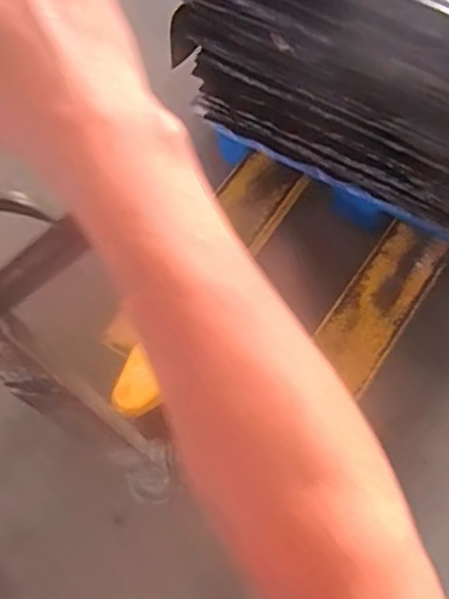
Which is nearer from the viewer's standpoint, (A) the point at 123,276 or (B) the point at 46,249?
(A) the point at 123,276

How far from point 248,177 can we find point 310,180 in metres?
0.148

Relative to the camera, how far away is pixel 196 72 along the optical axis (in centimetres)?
141.7

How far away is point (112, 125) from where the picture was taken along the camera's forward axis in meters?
0.260

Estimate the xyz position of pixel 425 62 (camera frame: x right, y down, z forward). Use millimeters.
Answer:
(338, -393, 1017)

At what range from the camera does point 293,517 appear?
0.744ft

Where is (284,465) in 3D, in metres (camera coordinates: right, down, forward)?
(0.023, 0.064, 0.230)

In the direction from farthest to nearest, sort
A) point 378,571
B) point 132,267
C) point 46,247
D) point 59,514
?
point 59,514 → point 46,247 → point 132,267 → point 378,571

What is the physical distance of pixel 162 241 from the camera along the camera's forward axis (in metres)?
0.251

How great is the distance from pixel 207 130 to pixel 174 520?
0.914m

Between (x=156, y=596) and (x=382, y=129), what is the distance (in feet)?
3.607

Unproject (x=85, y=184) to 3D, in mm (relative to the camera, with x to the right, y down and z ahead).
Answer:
(-53, -45, 258)

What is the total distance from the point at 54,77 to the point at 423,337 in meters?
1.260

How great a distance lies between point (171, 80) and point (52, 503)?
3.309 feet

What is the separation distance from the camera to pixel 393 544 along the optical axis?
220 mm

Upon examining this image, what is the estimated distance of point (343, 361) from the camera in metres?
1.258

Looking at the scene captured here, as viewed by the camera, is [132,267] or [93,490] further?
[93,490]

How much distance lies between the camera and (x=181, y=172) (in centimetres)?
26.6

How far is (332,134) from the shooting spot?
1319mm

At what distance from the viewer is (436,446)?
4.287 feet

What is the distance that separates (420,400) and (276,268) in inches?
18.47

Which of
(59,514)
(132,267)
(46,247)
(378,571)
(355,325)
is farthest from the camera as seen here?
(59,514)

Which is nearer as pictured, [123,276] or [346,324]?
[123,276]
